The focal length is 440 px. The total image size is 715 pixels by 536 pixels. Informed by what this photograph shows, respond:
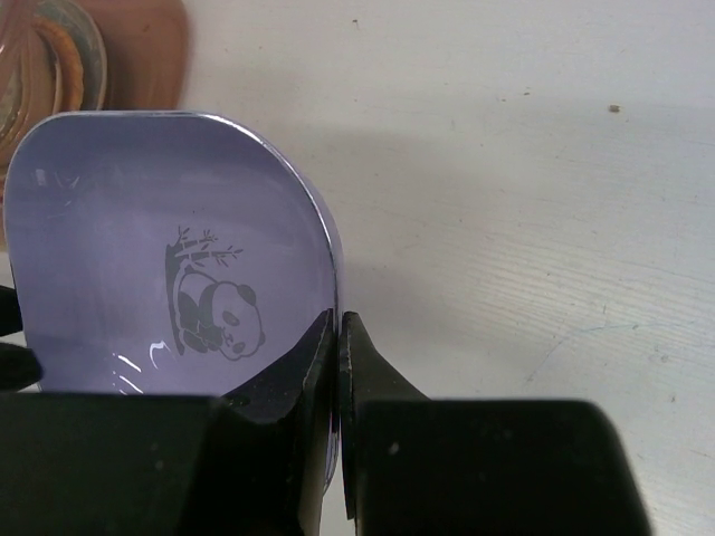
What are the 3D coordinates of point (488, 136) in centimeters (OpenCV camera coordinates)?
(9.1, -9.6, 30.3)

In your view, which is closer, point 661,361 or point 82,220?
point 82,220

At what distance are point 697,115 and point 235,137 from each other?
275 millimetres

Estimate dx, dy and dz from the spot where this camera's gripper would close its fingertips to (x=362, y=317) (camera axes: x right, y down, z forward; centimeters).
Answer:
(1.0, 1.5, 16.9)

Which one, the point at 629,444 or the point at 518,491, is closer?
the point at 518,491

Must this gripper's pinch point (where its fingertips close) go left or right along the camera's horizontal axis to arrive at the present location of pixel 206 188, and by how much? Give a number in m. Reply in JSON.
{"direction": "left", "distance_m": 0.051}

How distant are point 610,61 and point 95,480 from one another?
0.35m

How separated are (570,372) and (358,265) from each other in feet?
0.52

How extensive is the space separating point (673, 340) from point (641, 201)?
0.276 feet

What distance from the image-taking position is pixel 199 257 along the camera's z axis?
0.17 meters

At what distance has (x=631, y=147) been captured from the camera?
271 mm

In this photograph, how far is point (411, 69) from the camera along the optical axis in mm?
329

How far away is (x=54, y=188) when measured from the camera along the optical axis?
0.17 meters

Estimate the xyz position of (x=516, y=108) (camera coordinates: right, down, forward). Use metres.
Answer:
(0.109, -0.114, 0.299)

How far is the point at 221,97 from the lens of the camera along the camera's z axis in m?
0.39

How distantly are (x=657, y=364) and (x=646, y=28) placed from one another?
21.2cm

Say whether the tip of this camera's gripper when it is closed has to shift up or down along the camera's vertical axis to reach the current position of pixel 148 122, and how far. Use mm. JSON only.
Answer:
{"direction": "up", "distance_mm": 69}

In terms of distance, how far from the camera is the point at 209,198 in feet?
0.55

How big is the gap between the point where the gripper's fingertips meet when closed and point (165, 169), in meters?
0.09

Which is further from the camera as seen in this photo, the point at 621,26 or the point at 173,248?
the point at 621,26

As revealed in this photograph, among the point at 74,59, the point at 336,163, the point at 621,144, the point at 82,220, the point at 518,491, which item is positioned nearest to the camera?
the point at 518,491

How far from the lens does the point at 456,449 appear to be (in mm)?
32

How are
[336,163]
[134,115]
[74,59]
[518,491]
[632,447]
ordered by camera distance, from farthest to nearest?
[74,59]
[336,163]
[632,447]
[134,115]
[518,491]

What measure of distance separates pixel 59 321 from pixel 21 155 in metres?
0.07

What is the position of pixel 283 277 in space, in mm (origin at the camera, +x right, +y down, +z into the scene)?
(-28, 1, 166)

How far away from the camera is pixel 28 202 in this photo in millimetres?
162

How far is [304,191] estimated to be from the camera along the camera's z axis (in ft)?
0.51
